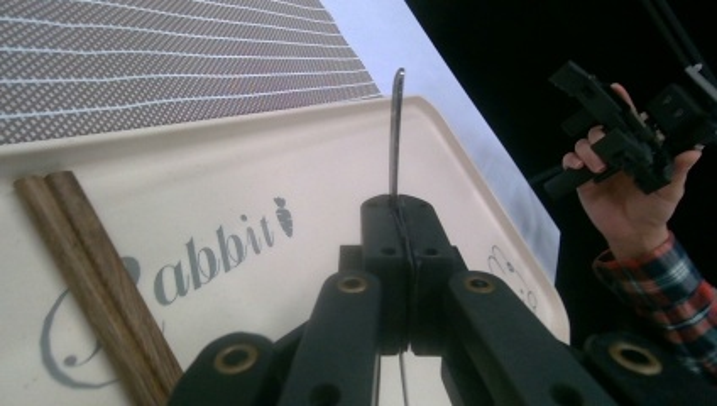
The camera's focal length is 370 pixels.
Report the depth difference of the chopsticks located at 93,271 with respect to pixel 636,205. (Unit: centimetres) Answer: -27.5
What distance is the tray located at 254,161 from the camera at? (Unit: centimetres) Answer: 17.4
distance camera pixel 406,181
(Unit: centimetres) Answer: 27.7
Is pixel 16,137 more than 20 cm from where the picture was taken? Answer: no
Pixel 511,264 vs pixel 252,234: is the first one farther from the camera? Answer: yes
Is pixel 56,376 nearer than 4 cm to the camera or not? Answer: no
